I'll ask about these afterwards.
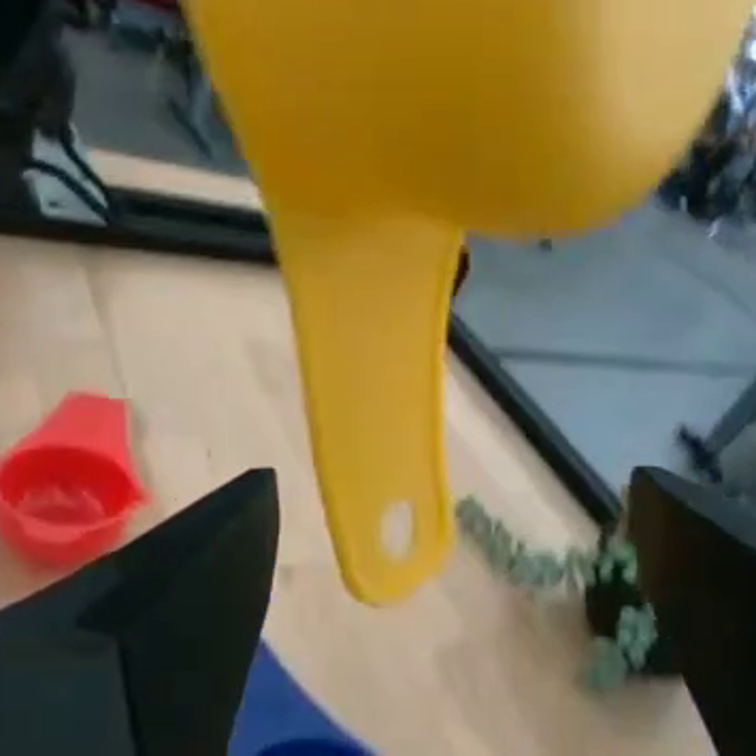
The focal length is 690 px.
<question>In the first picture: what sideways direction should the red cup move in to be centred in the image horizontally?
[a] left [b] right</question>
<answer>b</answer>
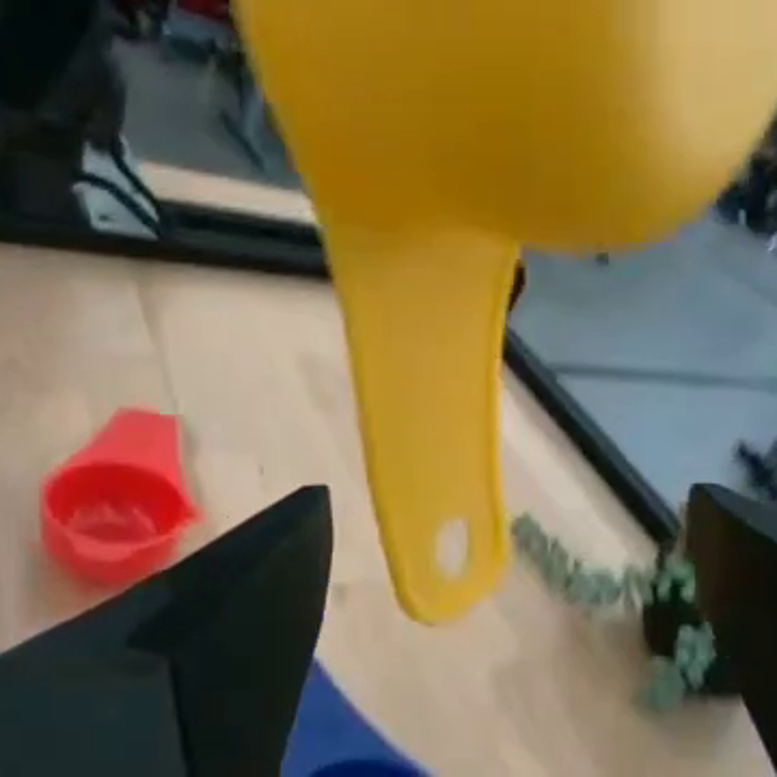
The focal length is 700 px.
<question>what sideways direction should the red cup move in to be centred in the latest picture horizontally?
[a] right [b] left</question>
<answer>a</answer>
